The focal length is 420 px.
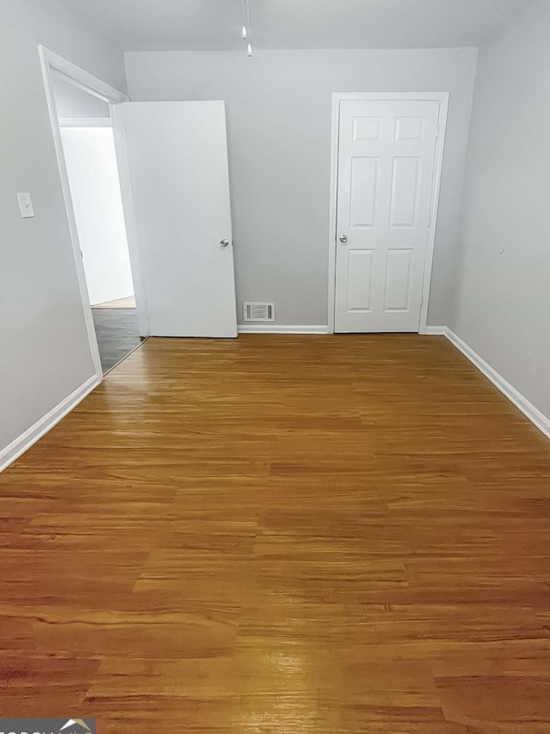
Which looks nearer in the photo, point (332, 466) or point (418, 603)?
point (418, 603)

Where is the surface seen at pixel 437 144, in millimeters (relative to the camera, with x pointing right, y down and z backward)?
(1431, -1962, -3774)

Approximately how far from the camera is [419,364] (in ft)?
11.7

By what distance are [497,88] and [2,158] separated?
341 centimetres

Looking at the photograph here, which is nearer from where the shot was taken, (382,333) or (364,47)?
(364,47)

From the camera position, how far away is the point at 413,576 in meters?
1.56

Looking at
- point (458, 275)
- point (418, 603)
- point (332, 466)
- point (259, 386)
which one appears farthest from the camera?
point (458, 275)

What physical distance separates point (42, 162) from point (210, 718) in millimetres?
2863

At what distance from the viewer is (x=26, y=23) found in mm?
2358

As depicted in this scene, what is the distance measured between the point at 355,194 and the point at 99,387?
9.21 feet

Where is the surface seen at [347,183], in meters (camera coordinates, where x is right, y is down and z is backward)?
(0.66, -1.67, -3.88)

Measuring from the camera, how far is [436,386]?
3.17 m

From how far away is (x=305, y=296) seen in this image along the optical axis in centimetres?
426

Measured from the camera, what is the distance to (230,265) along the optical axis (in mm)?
4027

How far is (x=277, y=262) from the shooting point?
4.17m

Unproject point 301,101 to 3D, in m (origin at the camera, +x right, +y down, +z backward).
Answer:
(0.23, -2.30, -3.71)

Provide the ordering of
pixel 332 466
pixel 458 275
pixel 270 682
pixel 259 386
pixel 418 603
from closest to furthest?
pixel 270 682
pixel 418 603
pixel 332 466
pixel 259 386
pixel 458 275

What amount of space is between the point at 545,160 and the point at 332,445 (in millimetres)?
2172

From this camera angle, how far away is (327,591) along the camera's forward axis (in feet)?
4.95

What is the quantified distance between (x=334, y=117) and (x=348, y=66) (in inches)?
15.3

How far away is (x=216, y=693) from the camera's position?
118 cm

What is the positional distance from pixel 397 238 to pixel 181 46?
8.04 ft
